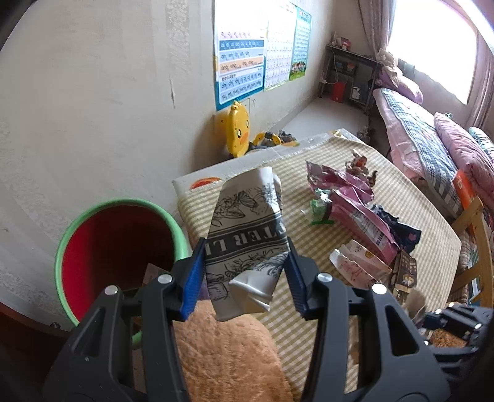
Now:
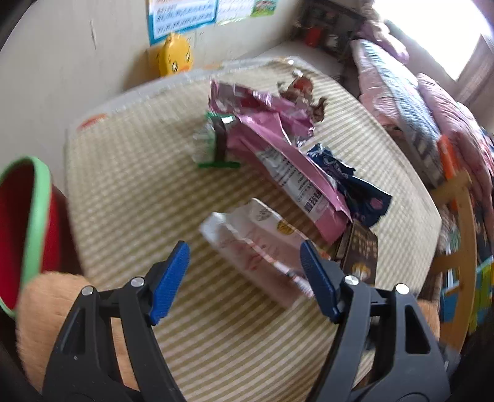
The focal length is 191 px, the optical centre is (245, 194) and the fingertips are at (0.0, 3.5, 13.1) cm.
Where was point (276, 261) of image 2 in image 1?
[367, 272]
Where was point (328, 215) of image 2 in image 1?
[387, 246]
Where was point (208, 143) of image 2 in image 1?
[321, 209]
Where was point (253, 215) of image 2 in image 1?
[352, 249]
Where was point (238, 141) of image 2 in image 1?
[337, 207]
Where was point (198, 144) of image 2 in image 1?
[315, 210]
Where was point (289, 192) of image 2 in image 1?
[368, 235]
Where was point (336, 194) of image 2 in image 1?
[390, 234]
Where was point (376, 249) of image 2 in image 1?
[415, 266]
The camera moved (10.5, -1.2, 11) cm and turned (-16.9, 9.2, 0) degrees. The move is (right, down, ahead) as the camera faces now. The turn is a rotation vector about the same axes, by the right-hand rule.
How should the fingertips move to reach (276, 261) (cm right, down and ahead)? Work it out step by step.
In image 1: (367, 272)
Lens distortion: too large to triangulate
Depth by eye ~ 14.0 cm
Right of the camera ~ 2.4 cm
Down from the camera ~ 5.2 cm
Offset = (right, down, depth) - fingertips = (2.4, 5.2, 14.0) - (0.0, 3.5, 13.1) = (2.4, 1.7, 0.9) cm
If I closed now, would that point be between the fingertips? no
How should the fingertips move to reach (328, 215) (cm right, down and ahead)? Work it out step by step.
In image 1: (387, 246)
Lens distortion: too large to triangulate
Depth by eye ~ 16.2 cm
Right of the camera ~ 7.5 cm
Down from the camera ~ 2.0 cm
Offset = (right, down, depth) - fingertips = (7.5, 2.0, 16.2) - (0.0, 3.5, 13.1) = (7.5, -1.5, 3.1) cm
If I closed now, would that point be between the fingertips? no
